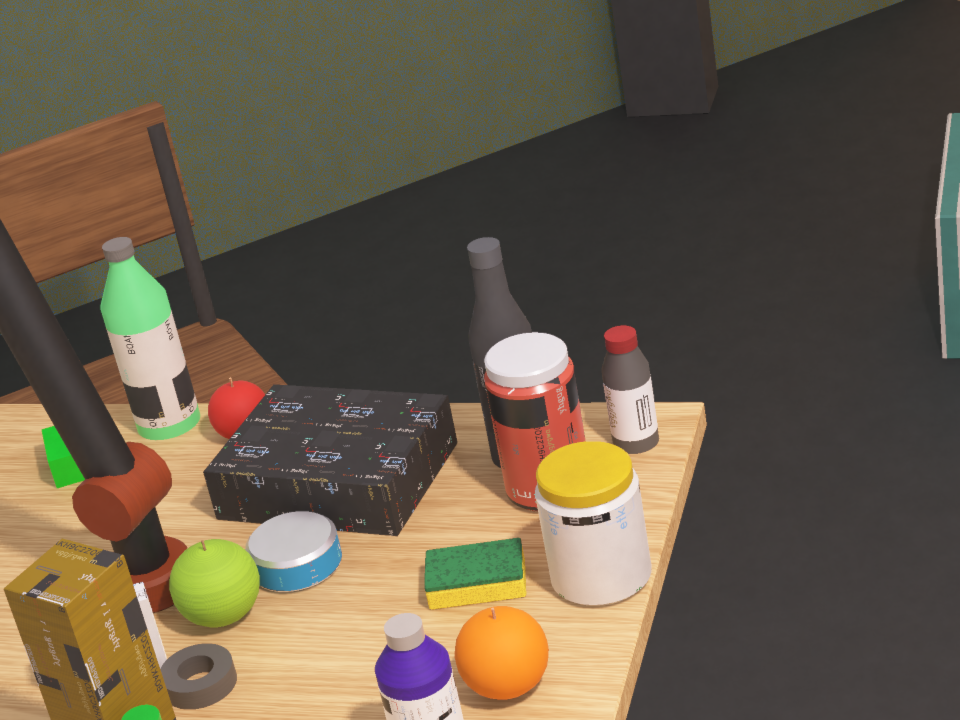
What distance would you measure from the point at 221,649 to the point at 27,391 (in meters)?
1.546

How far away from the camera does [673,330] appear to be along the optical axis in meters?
3.866

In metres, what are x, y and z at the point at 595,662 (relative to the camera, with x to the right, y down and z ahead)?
(0.096, 0.250, 1.613)

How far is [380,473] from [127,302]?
344 millimetres

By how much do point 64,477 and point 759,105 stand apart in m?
3.032

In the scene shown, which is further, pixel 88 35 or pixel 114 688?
pixel 88 35

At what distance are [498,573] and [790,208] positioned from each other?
2.666 meters

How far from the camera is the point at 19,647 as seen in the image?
176.4 centimetres

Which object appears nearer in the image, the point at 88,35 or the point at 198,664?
the point at 198,664

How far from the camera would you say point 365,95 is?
4.513m

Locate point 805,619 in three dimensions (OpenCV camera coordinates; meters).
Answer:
(0.508, 0.405, 3.043)

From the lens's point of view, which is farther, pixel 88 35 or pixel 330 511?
pixel 88 35

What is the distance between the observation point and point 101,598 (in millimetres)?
1476

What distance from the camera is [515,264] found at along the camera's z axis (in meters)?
4.217

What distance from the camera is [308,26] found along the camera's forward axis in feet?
14.367

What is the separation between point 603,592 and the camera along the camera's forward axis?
5.452ft

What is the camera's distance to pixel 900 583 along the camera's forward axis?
3080 mm
